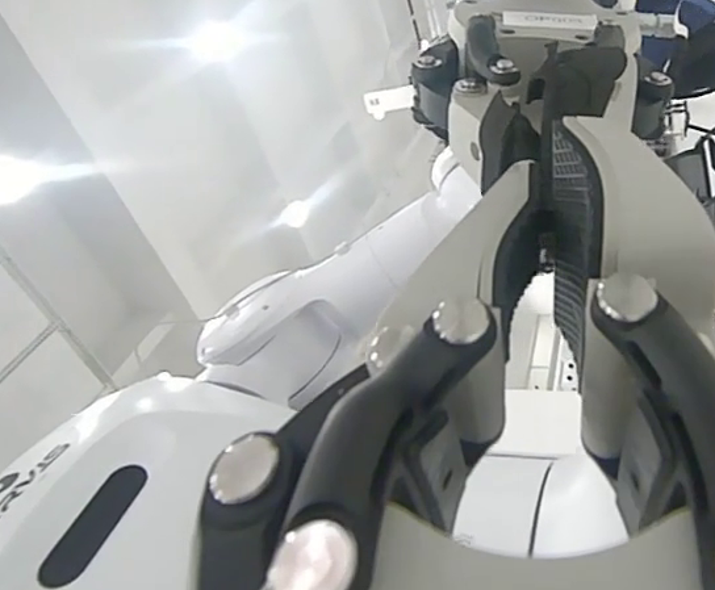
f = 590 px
Q: Which has the lower depth value, pixel [571, 199] or pixel [11, 312]? Use a full sentence.
A: Between pixel [571, 199] and pixel [11, 312], the lens is nearest to pixel [571, 199].
Q: Which has the lower depth value, pixel [607, 344] or pixel [166, 208]? Use a full sentence.
A: Between pixel [607, 344] and pixel [166, 208], the lens is nearest to pixel [607, 344].
Q: Which has the lower depth value, pixel [281, 139] or pixel [79, 511]? Use a full sentence.
A: Between pixel [281, 139] and pixel [79, 511], the lens is nearest to pixel [79, 511].
Q: Is pixel [638, 409] out past 4 cm from the camera?
A: Yes
Q: Length of the straight line joining pixel [11, 312] and pixel [79, 511]? Use a full sentence.
A: The vector from pixel [11, 312] to pixel [79, 511] has a length of 421.6 cm.
